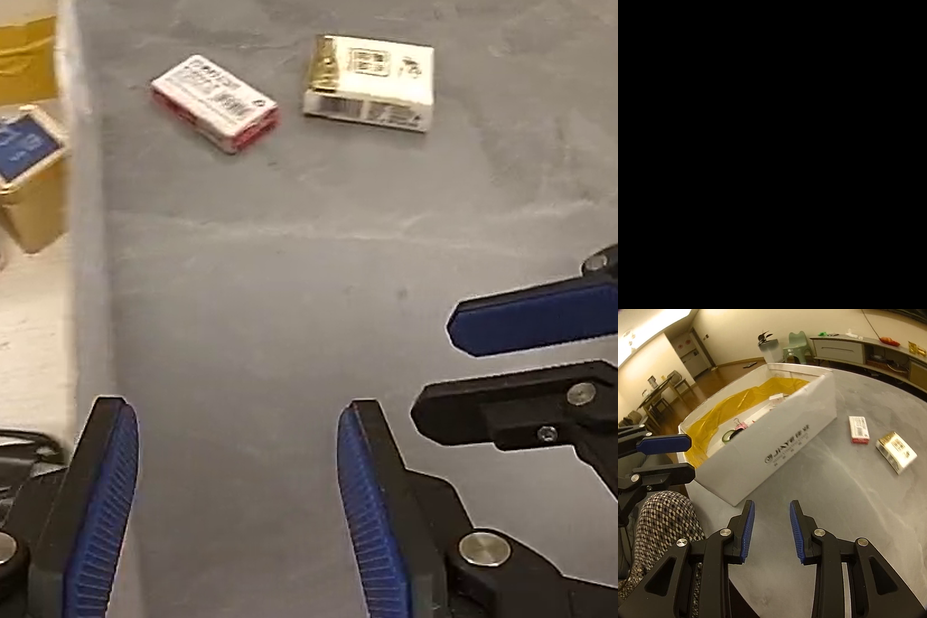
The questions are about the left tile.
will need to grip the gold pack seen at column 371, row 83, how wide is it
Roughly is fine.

8 cm

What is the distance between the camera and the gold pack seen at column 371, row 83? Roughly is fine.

39 cm

